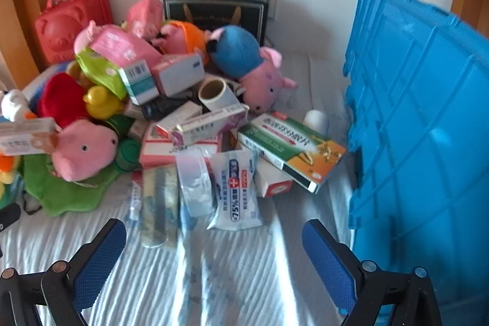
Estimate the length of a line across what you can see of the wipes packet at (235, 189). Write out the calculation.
True size: about 10.2 cm
Endpoints: (234, 230), (237, 150)
Size in pixels = sqrt((237 - 234)^2 + (230 - 150)^2) = 80 px
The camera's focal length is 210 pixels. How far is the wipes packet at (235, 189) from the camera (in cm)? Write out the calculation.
Depth = focal length * true size / size in pixels = 210 * 10.2 / 80 = 26.8 cm
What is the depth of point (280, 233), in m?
0.256
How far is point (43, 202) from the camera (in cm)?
27.1
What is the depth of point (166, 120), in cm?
29.1
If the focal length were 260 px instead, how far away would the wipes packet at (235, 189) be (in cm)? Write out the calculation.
Depth = focal length * true size / size in pixels = 260 * 10.2 / 80 = 33.1 cm
